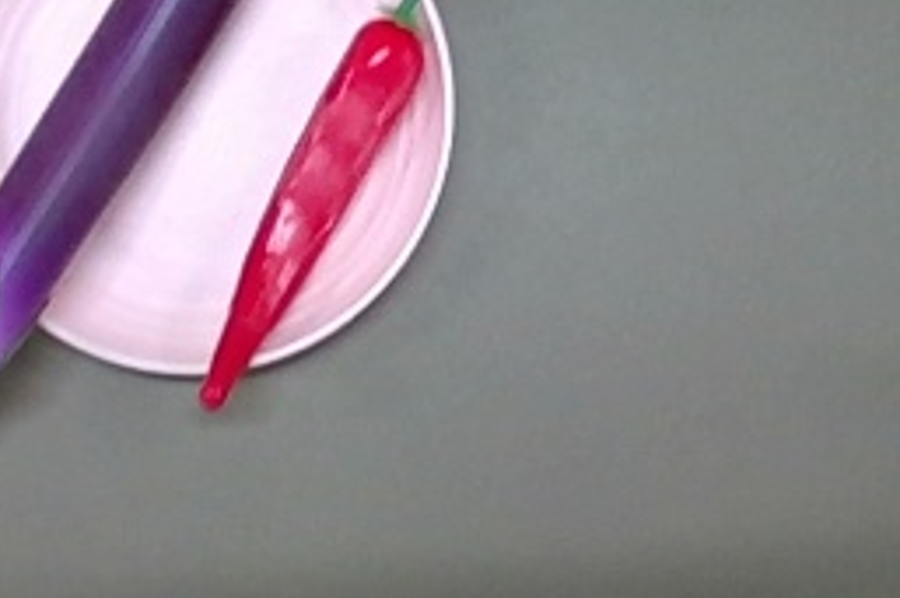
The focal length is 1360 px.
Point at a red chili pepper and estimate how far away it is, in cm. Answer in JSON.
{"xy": [372, 85], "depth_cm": 50.3}
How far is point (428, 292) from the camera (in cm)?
53.9
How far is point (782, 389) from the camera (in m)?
0.54
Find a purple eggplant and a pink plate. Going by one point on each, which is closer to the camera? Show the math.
Purple eggplant: at (162, 22), depth ≈ 48.8 cm
Pink plate: at (148, 292), depth ≈ 53.8 cm
Depths: 48.8 < 53.8
Closer: purple eggplant
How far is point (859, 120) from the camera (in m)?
0.53
